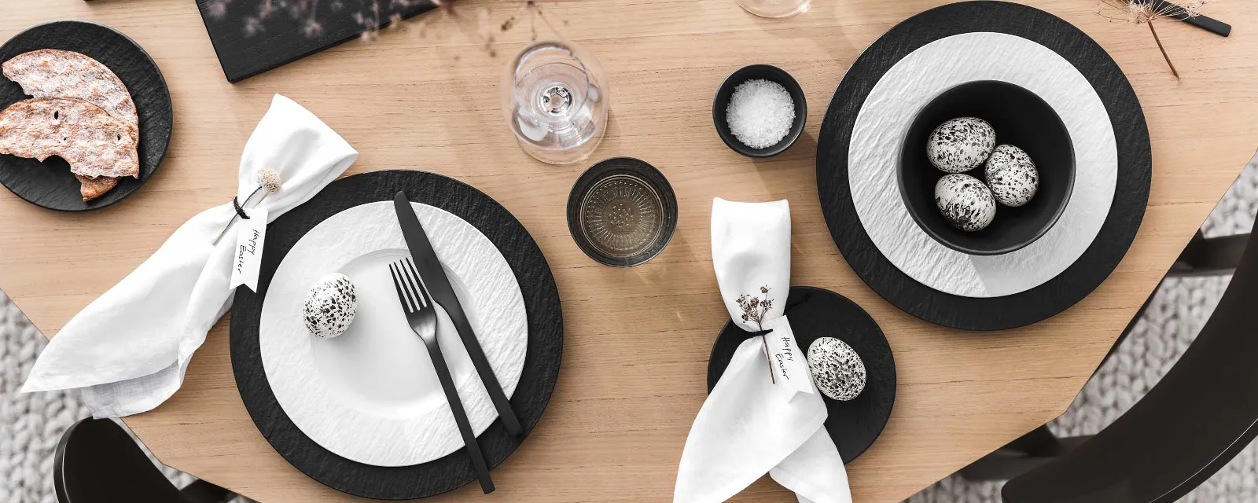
Relative to the camera, the knotted white napkin at 185,278 sits at a depth of 70.7 centimetres.
The photo places the black fork at a depth of 69.4 centimetres.
The depth at the black knife on table edge at 452,307 is 69.0 centimetres.
